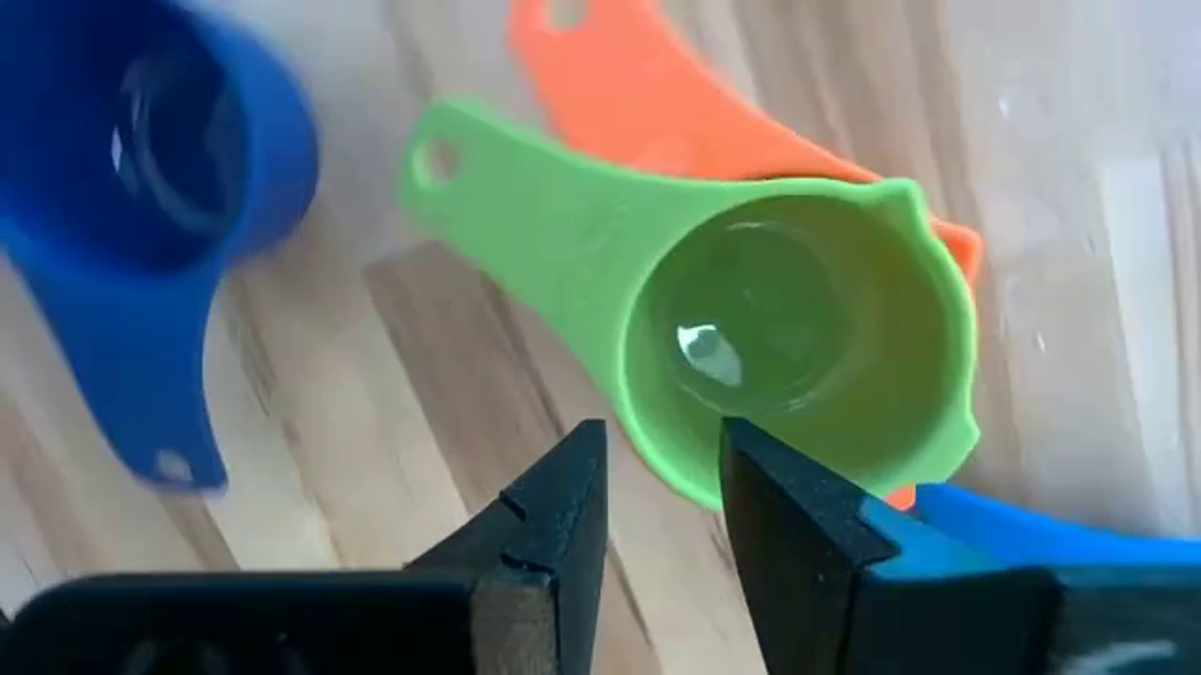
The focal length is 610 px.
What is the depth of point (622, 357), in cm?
13.2
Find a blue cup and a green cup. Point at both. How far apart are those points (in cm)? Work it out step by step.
Blue cup: pixel (169, 169), depth ≈ 18.4 cm
Green cup: pixel (789, 347), depth ≈ 17.6 cm
Offset in the image plane ≈ 19.5 cm
Depth offset = 18.4 - 17.6 = 0.8 cm
Straight-line distance = √(offset in the image plane² + depth offset²) = √(19.5² + 0.8²) = 19.5 cm
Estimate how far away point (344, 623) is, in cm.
3.4
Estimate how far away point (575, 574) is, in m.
0.07
